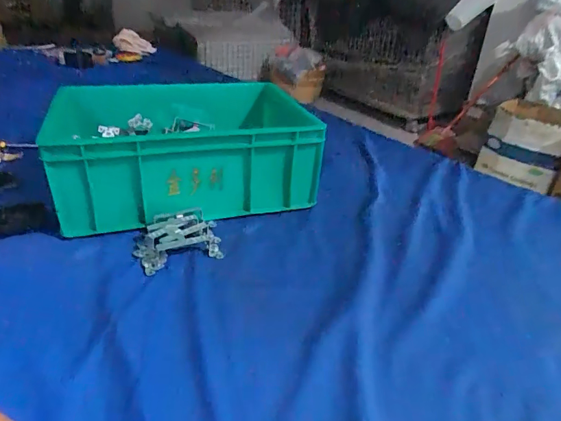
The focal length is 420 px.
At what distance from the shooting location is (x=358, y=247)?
63.5 centimetres

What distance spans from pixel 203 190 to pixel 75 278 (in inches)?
8.43

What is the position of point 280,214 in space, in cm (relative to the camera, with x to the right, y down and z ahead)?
(-0.1, 0.7, 68.3)

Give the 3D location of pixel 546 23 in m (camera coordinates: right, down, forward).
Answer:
(1.502, -1.053, 2.352)

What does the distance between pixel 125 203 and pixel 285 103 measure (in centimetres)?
36.6

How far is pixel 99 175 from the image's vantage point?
559mm

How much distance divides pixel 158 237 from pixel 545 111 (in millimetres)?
2537

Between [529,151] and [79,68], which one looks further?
[529,151]

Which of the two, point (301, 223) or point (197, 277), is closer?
point (197, 277)

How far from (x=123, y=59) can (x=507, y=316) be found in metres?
1.590

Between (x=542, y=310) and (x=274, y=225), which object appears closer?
(x=542, y=310)

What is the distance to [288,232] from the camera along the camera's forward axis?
64.7 cm

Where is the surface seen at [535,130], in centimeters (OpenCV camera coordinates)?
(129.7, -40.7, 212.5)

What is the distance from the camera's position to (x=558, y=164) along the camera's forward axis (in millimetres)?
2085

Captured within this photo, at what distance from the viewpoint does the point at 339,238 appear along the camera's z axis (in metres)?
0.646

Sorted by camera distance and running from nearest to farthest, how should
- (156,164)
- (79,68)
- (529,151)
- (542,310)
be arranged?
(542,310), (156,164), (79,68), (529,151)

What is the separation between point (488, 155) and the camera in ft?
7.524

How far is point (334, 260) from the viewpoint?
590 mm

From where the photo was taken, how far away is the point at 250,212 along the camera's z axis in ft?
2.223

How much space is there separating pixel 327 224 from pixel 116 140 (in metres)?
0.341

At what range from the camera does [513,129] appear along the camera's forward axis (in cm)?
220.2

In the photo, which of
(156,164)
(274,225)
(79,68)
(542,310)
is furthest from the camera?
(79,68)

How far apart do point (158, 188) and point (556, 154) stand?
2.154 meters
